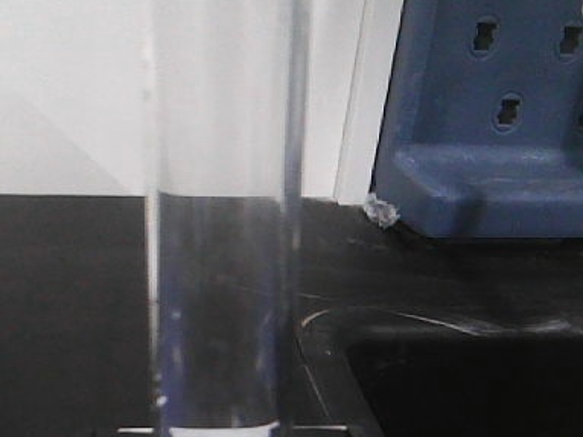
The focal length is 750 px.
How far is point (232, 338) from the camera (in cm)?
9.7
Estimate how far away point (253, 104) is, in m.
0.088
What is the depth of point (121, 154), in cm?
59.3
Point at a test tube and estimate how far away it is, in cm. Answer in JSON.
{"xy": [227, 17], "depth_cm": 8.5}
